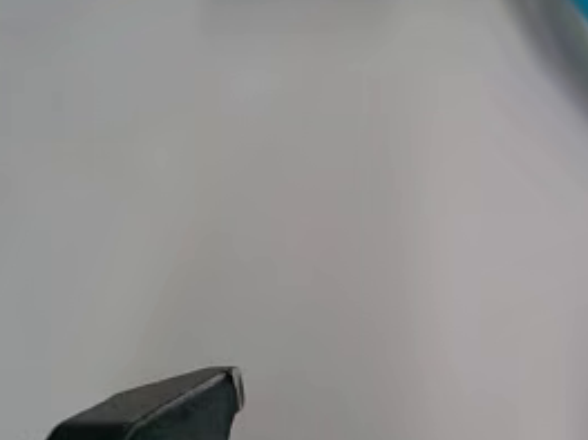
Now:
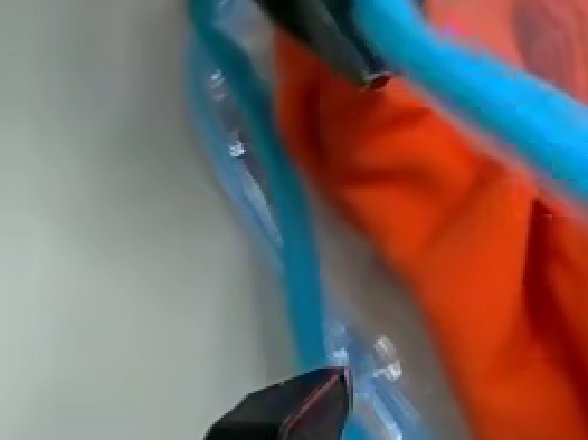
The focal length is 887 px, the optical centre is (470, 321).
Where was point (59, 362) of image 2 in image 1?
[453, 112]
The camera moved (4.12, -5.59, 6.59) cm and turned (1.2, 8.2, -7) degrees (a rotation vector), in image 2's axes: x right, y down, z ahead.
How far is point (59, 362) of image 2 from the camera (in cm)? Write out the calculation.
Match in image 1: (453, 112)
Lens distortion: small
Without the rotation = (453, 112) rotated by (-1.2, -8.2, 7) degrees = (350, 121)
Parallax in x = 350 - 59 = 291 px
Pixels from centre = 350 - 470 = -120 px
Depth = (focal length * move right - pixels from centre * move ahead) / parallax = (887 * 4.12 - (-120) * 6.59) / 291 = (3654.44 - (-790.8)) / 291 = 4445.24 / 291 = 15.3 cm
